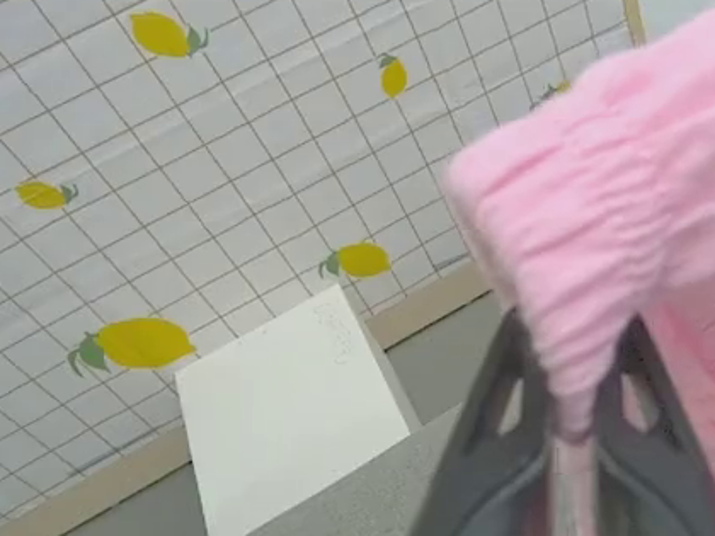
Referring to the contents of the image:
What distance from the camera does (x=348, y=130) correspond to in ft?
3.10

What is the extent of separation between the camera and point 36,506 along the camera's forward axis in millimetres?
1115

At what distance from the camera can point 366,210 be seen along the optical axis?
1.01 m

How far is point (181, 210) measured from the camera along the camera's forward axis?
0.94m

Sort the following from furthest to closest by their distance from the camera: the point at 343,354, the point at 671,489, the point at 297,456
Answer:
the point at 343,354 > the point at 297,456 > the point at 671,489

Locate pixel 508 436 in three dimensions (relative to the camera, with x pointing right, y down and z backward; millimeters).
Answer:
(15, 17, -84)

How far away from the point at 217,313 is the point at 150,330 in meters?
0.07

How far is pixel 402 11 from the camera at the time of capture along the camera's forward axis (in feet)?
2.90

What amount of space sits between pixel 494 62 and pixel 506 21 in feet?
0.16

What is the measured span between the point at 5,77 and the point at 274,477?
17.67 inches

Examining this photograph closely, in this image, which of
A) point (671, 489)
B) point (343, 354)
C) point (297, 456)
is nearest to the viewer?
point (671, 489)

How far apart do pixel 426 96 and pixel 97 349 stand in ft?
1.53

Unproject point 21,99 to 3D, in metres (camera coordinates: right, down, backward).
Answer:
(-0.300, -0.155, -0.834)

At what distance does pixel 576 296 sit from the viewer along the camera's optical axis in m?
0.09

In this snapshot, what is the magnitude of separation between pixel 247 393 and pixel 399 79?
39.5cm

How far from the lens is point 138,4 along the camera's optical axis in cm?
81.4

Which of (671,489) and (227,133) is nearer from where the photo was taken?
(671,489)

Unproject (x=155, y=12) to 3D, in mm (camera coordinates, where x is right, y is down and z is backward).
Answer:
(-182, -238, -823)

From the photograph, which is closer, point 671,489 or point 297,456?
point 671,489

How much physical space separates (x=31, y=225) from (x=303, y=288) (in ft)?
0.98

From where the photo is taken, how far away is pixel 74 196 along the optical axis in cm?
90.0

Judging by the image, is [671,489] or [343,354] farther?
[343,354]

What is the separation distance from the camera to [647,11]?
3.866ft
